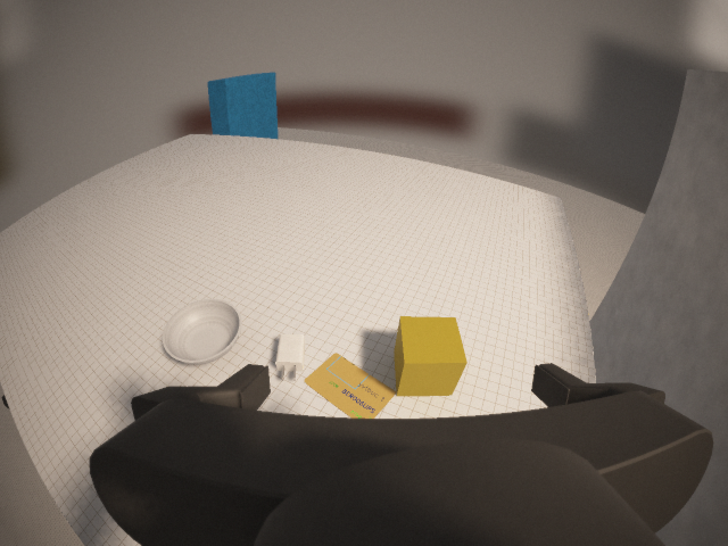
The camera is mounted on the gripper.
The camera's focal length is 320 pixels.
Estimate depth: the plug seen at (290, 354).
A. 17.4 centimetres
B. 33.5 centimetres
B
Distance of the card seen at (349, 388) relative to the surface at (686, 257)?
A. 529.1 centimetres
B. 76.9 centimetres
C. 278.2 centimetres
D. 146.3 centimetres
B
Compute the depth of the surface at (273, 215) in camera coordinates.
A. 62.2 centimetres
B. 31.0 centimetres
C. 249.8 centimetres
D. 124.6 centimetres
A
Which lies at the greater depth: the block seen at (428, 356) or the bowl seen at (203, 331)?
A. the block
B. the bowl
B
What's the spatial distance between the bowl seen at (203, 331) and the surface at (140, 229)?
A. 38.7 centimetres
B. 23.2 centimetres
A
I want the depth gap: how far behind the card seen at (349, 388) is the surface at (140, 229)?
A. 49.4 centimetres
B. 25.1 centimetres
B
